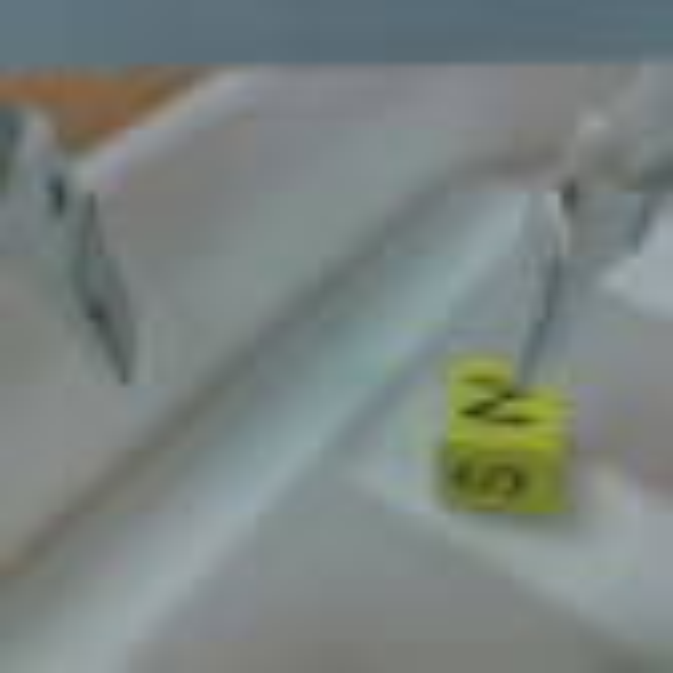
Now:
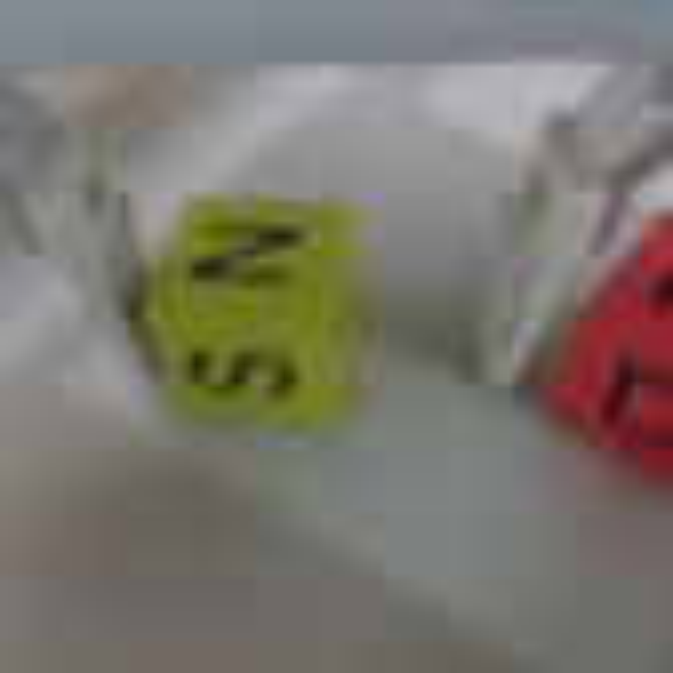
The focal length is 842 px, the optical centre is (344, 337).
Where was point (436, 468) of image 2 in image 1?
[615, 542]
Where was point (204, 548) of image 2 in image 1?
[471, 593]
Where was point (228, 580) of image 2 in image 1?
[490, 614]
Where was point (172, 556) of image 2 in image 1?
[451, 597]
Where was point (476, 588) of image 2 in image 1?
[653, 623]
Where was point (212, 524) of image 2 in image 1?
[473, 577]
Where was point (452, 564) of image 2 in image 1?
[635, 607]
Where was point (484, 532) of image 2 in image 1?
[653, 586]
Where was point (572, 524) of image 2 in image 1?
out of view
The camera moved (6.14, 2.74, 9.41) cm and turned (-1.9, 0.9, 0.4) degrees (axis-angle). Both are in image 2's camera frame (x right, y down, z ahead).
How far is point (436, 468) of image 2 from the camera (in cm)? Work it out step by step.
In image 1: (615, 542)
Lens distortion: small
Corrected for the turn = (615, 542) rotated by (1.9, -0.9, -0.4) degrees = (600, 510)
Shift in x = 600 − 436 = 164 px
Pixels from centre = 600 − 344 = 256 px
Depth = (focal length × move right − pixels from centre × move ahead) ÷ shift = (842 × 6.14 − 256 × 9.41) ÷ 164 = (5169.88 − 2408.96) ÷ 164 = 2760.92 ÷ 164 = 16.8 cm
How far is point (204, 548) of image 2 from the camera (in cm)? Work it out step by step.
In image 1: (471, 593)
Lens distortion: small
Corrected for the turn = (471, 593) rotated by (1.9, -0.9, -0.4) degrees = (458, 561)
Shift in x = 458 − 204 = 254 px
Pixels from centre = 458 − 344 = 114 px
Depth = (focal length × move right − pixels from centre × move ahead) ÷ shift = (842 × 6.14 − 114 × 9.41) ÷ 254 = (5169.88 − 1072.74) ÷ 254 = 4097.14 ÷ 254 = 16.1 cm
